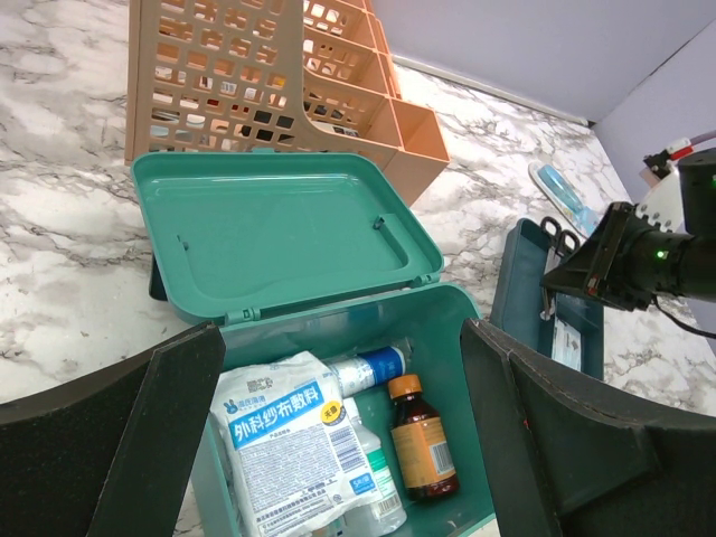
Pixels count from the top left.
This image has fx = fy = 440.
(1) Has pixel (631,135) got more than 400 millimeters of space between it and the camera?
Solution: yes
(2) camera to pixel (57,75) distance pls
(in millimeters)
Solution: Estimated at 421 millimeters.
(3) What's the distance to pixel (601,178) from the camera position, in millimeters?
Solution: 839 millimeters, roughly.
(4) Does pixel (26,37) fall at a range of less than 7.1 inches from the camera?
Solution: no
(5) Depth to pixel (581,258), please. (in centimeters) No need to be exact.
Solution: 47 centimeters, roughly.
